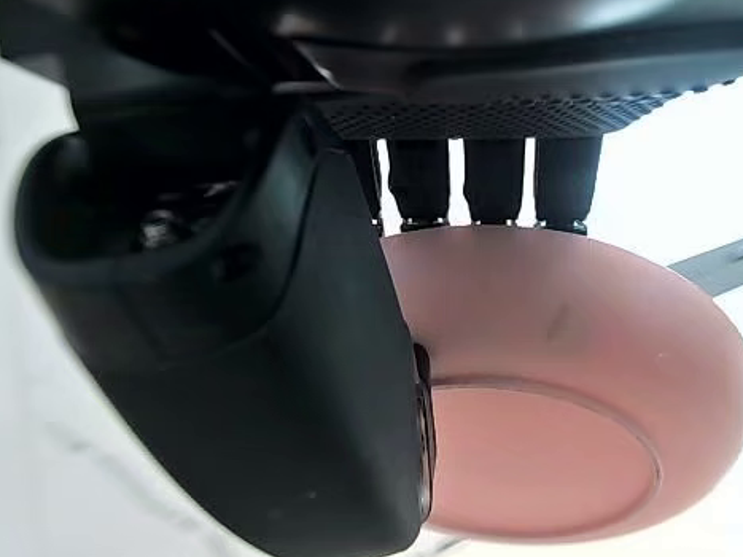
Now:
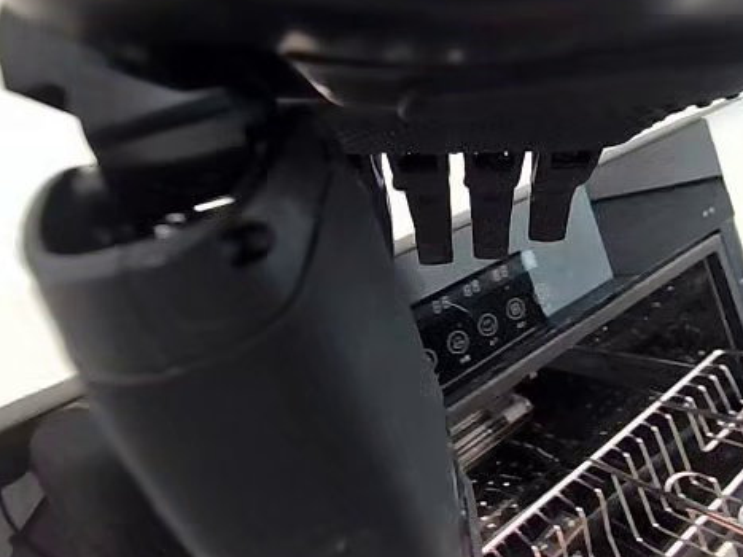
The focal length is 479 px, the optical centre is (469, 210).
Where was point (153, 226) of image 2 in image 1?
on the gripper
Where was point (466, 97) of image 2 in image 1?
on the gripper
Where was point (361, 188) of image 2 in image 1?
on the gripper
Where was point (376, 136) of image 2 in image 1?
on the gripper
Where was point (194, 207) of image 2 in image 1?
moved
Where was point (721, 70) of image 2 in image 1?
on the gripper
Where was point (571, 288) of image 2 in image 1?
out of view
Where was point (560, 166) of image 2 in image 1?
moved
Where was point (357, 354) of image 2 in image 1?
on the gripper
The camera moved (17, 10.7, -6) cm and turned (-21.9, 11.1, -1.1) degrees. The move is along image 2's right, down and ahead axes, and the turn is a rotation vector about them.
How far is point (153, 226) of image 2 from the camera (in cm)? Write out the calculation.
In image 1: it moves with the camera, so can't triangulate
Depth by eye: about 5.6 cm
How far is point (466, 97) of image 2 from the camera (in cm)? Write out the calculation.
In image 1: it moves with the camera, so can't triangulate
Depth by eye: about 6.3 cm
